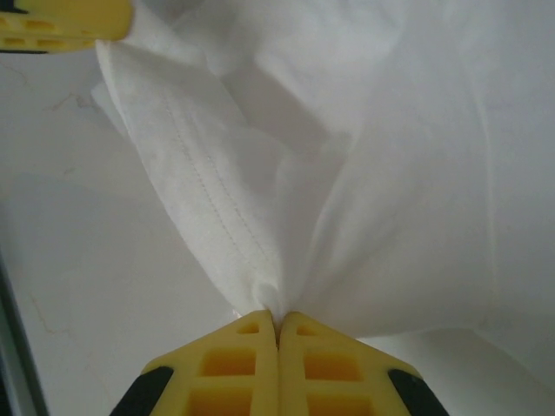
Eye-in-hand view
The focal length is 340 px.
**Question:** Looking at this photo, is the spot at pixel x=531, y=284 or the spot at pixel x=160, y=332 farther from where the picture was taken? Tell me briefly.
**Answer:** The farther one is the spot at pixel x=160, y=332.

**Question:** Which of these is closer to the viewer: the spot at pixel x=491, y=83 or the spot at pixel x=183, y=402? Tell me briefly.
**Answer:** Looks like the spot at pixel x=183, y=402.

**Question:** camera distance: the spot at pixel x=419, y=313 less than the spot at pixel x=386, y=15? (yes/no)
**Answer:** yes

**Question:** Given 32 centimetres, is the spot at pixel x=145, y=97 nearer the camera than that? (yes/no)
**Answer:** yes

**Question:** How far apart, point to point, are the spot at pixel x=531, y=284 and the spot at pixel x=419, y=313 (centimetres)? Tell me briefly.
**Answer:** approx 4 centimetres

